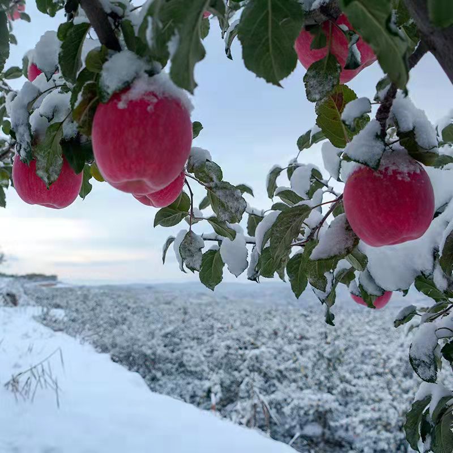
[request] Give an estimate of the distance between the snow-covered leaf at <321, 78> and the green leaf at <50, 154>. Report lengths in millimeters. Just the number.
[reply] 281
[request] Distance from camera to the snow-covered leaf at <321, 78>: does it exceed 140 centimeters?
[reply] no
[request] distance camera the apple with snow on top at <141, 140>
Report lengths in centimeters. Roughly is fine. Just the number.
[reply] 55
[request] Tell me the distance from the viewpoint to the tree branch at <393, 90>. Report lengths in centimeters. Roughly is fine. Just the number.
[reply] 58
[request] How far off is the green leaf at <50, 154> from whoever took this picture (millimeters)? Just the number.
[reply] 658
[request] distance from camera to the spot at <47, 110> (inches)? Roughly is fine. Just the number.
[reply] 27
